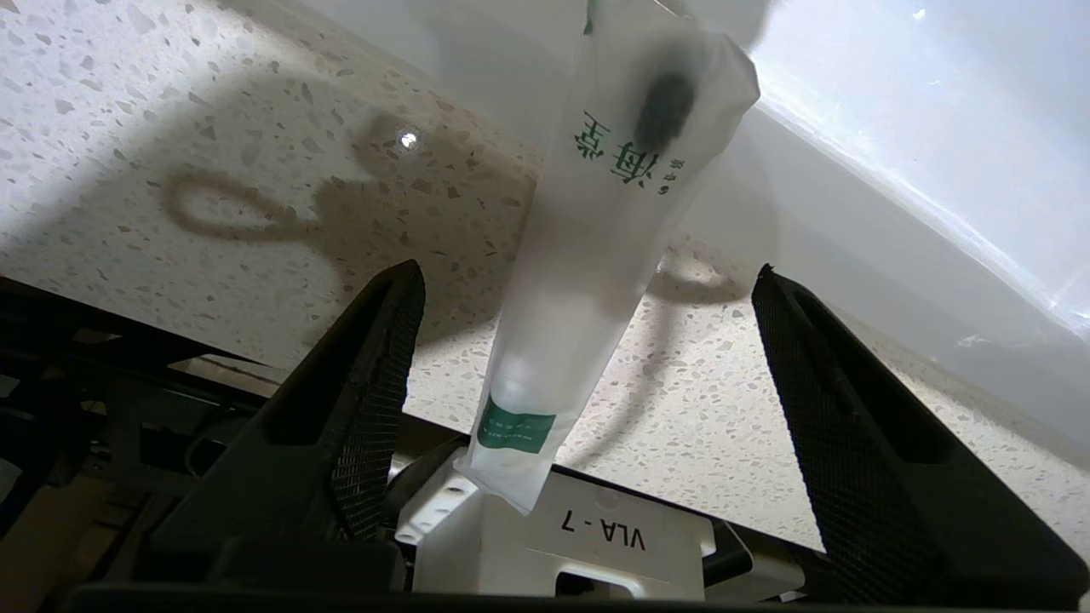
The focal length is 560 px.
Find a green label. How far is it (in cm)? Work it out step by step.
Position in the image: (513, 431)
Edge pixels: (481, 419), (545, 439)
Size in the image = √((545 - 481)² + (439 - 419)²) = 67 px
Real size ≈ 2.5 cm
Distance = focal length × real size / size in the image = 560 × 2.5 / 67 = 20.9 cm
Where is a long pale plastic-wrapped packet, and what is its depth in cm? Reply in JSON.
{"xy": [664, 92], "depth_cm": 10.6}
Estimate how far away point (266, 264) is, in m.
0.167
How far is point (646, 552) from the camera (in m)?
0.348
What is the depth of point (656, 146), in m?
0.112
